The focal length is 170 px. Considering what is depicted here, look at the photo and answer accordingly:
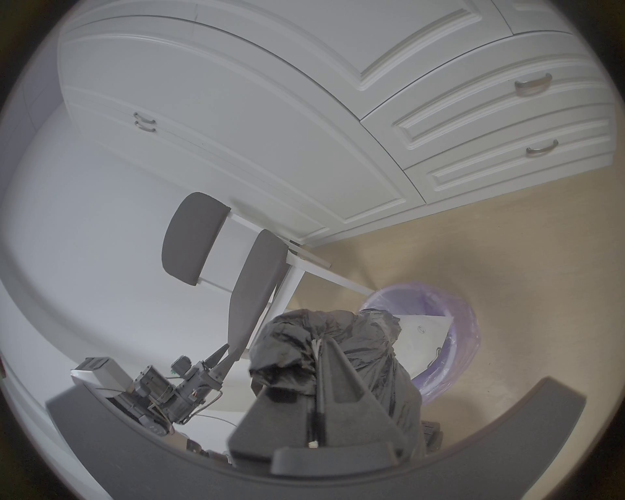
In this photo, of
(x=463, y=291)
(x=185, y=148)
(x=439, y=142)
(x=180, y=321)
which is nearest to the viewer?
(x=439, y=142)

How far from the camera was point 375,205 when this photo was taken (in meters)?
0.591

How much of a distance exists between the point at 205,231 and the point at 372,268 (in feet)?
2.358

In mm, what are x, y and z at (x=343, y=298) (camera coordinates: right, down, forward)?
(148, 224, 767)

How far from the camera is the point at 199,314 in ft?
2.855

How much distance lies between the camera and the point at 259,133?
1.326ft

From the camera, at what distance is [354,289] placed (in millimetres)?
551

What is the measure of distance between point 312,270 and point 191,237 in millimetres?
529

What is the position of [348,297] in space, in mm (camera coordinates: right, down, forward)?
(167, 211, 746)

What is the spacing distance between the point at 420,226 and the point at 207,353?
4.376ft

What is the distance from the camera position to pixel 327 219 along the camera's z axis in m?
0.765

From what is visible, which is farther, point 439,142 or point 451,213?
point 451,213

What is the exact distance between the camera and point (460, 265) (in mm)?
414

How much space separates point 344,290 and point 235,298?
48.8 centimetres

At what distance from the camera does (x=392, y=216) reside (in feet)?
2.084

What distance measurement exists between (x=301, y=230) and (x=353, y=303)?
1.576 feet

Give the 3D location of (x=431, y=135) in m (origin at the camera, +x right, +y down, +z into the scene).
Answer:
(0.276, -0.264, 0.290)

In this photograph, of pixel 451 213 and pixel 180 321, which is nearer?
pixel 451 213

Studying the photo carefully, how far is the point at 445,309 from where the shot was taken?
235 millimetres

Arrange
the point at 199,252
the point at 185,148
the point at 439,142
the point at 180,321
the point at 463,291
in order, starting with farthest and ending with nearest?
the point at 180,321 > the point at 199,252 > the point at 185,148 > the point at 463,291 > the point at 439,142

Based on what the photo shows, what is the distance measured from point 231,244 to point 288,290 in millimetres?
787

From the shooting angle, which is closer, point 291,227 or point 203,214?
point 203,214

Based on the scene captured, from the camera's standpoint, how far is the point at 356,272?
765mm
